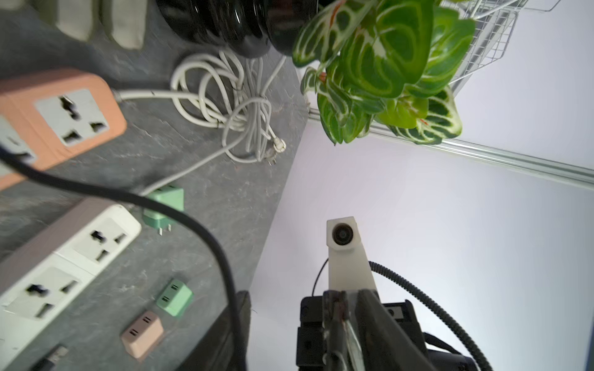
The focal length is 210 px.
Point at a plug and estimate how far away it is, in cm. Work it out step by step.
Location: (174, 300)
Edges: (164, 290), (187, 306)
Size in the image = sqrt((187 - 164)^2 + (306 - 290)^2) = 28 px
Physical size ≈ 4.6 cm
Distance from the camera = focal length * physical size / size in the image = 210 * 4.6 / 28 = 34.5 cm
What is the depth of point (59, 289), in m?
0.179
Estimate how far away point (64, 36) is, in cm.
16.4
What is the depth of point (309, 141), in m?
0.808
